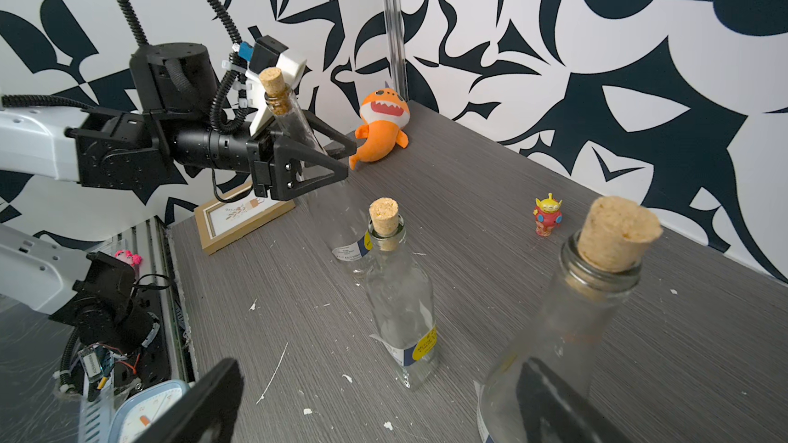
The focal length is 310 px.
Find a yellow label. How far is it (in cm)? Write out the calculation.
Position in the image: (427, 344)
Opposite edges: (412, 358), (436, 334)
Size in the image = sqrt((436 - 412)^2 + (358 - 334)^2) = 34 px
Actual size: about 3.4 cm
Distance = focal length * actual size / size in the image = 310 * 3.4 / 34 = 31.0 cm
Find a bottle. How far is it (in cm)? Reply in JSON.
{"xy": [595, 278], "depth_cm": 12.3}
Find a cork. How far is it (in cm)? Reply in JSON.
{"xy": [620, 231], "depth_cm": 11.0}
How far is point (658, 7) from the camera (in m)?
0.417
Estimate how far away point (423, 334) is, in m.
0.311
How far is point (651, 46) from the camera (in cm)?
43.9
